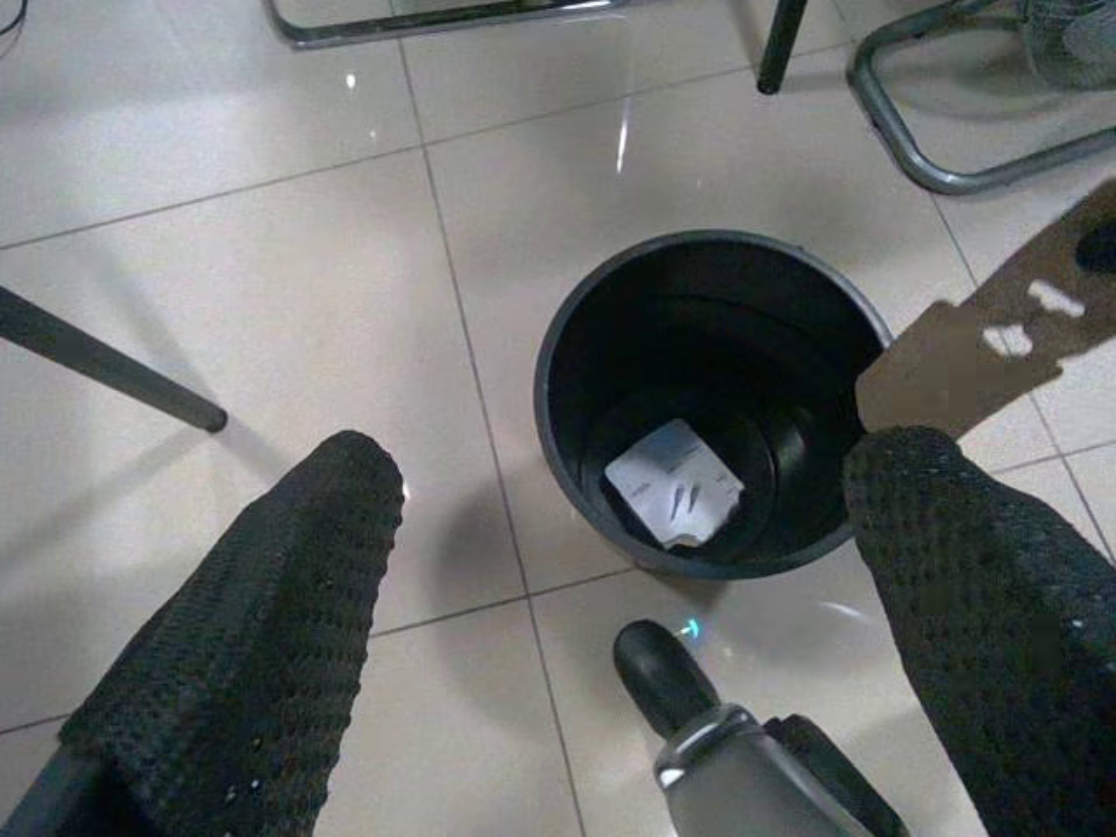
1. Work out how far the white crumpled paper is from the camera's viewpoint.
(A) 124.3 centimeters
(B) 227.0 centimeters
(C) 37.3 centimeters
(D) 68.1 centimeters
(D) 68.1 centimeters
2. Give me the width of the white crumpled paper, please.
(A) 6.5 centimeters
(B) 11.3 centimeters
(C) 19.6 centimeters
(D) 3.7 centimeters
(B) 11.3 centimeters
